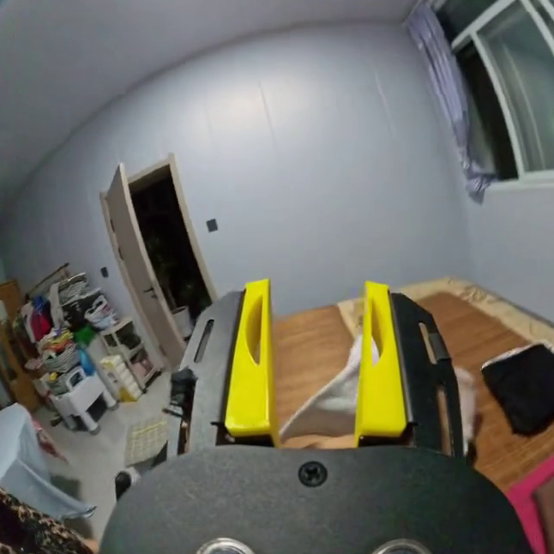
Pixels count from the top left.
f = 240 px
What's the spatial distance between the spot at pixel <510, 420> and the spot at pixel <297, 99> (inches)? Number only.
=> 108.2
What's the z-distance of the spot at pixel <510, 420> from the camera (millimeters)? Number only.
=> 375
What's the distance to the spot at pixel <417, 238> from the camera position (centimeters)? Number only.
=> 210.7
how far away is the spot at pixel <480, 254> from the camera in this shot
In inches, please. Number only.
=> 72.6
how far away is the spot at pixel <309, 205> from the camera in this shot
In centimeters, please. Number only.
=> 221.6
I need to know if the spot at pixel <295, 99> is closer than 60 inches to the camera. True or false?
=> False.
